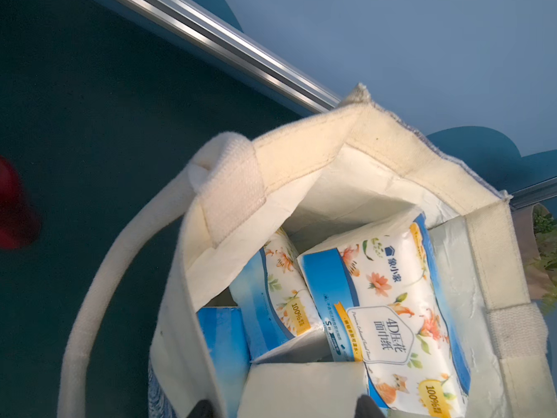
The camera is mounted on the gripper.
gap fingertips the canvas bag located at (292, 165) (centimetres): 10.4
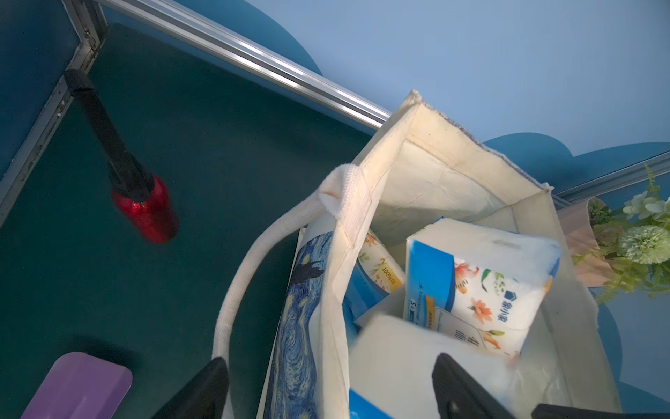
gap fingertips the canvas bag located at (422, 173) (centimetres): 17.7
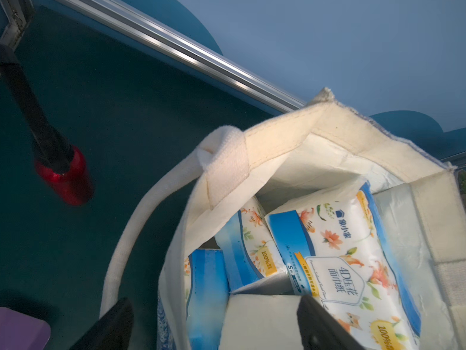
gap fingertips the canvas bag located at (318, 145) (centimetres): 13.1
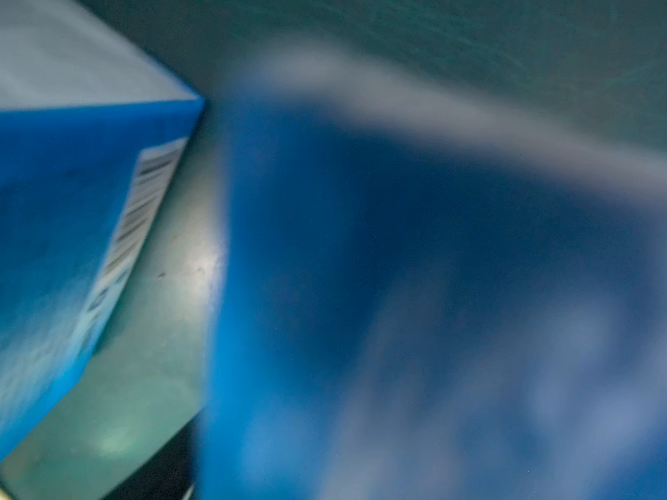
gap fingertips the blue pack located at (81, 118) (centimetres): 9.7
